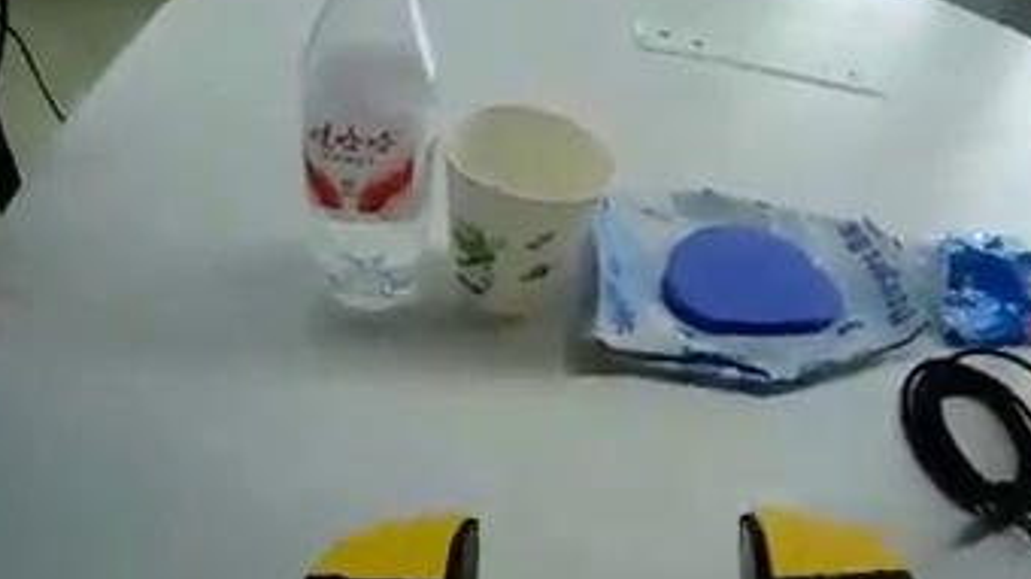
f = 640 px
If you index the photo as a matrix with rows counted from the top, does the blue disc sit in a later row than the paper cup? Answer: yes
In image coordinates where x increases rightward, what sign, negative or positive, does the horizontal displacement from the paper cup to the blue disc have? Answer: positive
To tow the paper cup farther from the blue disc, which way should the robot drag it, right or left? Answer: left
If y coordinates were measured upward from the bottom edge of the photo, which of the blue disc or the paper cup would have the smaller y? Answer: the blue disc
